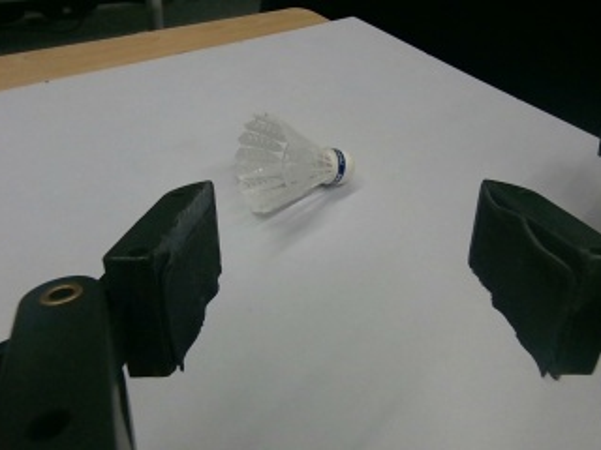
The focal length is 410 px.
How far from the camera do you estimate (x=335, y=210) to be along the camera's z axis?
0.945 feet

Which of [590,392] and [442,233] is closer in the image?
[590,392]

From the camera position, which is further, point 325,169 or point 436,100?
point 436,100

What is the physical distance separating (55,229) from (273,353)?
146 mm

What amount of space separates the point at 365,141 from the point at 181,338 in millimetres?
303

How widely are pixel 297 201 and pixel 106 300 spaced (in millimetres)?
222

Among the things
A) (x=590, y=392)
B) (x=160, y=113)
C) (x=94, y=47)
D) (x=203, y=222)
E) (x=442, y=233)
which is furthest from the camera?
(x=94, y=47)

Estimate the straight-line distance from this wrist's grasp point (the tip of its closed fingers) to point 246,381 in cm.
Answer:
11.8

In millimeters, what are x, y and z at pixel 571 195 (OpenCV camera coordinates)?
(237, -25, 343)

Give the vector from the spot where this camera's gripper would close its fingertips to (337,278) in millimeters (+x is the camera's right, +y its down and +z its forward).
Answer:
(8, 30, 135)

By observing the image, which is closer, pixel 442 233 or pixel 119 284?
pixel 119 284

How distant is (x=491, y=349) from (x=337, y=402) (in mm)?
97

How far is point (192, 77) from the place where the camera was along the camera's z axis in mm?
387

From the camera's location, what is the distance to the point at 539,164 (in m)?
0.37

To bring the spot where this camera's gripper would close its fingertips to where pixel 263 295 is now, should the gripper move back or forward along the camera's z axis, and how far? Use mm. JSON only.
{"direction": "forward", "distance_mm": 120}

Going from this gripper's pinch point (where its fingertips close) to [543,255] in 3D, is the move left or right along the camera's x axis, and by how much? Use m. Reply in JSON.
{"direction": "right", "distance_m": 0.032}

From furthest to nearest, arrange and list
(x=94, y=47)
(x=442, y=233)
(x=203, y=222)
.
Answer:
(x=94, y=47), (x=442, y=233), (x=203, y=222)

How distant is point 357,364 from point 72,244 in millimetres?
172

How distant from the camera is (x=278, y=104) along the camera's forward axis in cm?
37.9

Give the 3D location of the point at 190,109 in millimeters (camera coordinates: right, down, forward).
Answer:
(-93, -98, 350)

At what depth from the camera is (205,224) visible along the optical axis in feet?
0.31

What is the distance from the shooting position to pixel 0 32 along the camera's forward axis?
1640 mm

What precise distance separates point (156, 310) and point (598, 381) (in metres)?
0.25

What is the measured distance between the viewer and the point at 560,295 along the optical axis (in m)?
0.07

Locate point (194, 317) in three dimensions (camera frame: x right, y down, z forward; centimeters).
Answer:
(-2.2, 1.9, 8.6)

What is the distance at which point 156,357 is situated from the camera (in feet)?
0.25

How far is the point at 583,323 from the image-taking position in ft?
0.23
